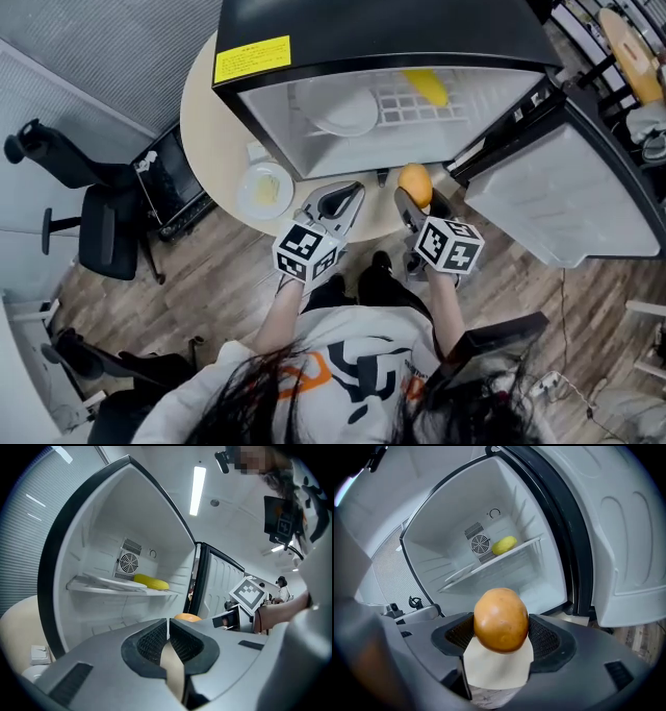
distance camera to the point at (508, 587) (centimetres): 37.7
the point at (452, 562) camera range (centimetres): 34.6
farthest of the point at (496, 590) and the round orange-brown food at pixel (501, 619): point at (496, 590)
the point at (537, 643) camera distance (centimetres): 6.2
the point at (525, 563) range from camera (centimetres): 33.2
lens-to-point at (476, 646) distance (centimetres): 21.4
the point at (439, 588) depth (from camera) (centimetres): 23.4
